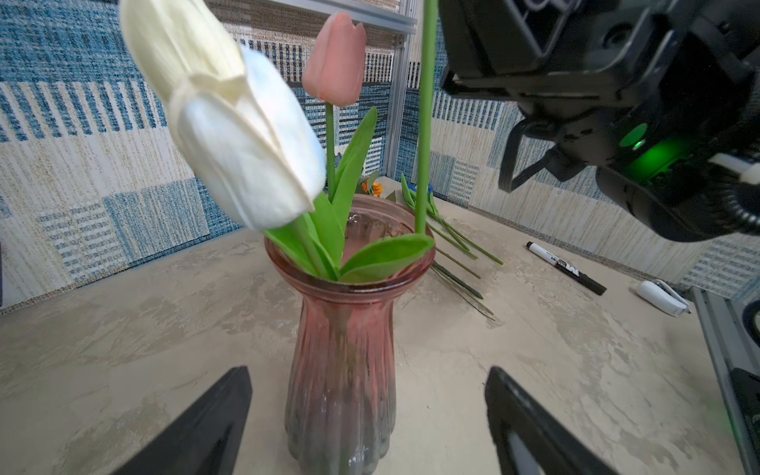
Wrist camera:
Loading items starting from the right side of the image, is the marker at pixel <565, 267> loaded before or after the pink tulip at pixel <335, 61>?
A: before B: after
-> A
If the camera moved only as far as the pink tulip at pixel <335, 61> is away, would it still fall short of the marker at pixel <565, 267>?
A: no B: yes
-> B
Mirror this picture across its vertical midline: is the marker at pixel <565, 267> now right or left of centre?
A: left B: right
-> A
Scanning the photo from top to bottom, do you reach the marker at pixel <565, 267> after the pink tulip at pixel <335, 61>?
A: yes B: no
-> A
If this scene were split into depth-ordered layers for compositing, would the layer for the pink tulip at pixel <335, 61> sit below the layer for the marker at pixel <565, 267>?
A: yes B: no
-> B
